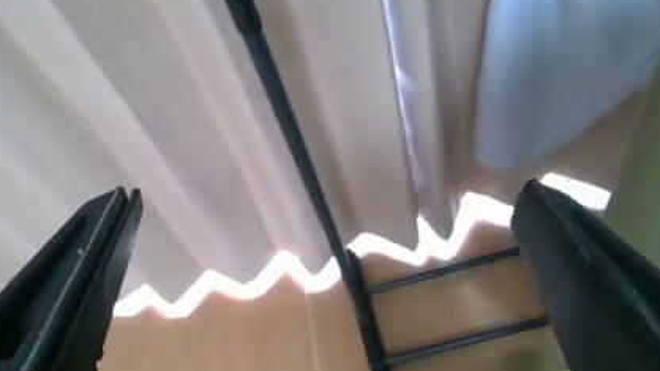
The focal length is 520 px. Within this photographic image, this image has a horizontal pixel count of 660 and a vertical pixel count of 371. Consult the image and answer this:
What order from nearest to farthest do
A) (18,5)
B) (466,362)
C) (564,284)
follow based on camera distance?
(564,284)
(18,5)
(466,362)

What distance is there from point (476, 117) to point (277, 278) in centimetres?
62.0

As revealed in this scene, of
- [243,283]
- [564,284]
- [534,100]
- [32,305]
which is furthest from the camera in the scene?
[243,283]

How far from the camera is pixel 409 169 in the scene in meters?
1.036

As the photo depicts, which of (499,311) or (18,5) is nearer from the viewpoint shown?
(18,5)

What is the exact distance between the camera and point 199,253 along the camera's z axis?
123.6 cm

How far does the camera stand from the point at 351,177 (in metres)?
1.110

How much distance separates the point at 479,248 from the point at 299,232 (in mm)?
408

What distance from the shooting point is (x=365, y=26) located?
0.775 meters

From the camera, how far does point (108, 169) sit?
96.6cm

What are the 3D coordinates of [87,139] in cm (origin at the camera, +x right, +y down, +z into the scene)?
(-43.4, -8.2, 90.9)

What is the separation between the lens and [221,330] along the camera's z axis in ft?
4.091

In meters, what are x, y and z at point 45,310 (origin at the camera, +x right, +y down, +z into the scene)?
(-0.059, 0.026, 0.103)

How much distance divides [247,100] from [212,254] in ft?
1.604

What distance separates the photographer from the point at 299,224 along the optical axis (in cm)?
114.3

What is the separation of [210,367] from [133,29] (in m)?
0.800

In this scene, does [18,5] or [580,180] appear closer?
[18,5]

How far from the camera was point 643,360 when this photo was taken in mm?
112

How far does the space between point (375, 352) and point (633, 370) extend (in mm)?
1014

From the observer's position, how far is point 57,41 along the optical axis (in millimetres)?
712

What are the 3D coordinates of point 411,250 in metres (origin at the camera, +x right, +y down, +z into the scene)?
(0.190, 0.154, 1.244)

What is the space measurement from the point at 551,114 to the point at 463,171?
0.802 ft

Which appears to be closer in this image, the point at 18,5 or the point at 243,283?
the point at 18,5
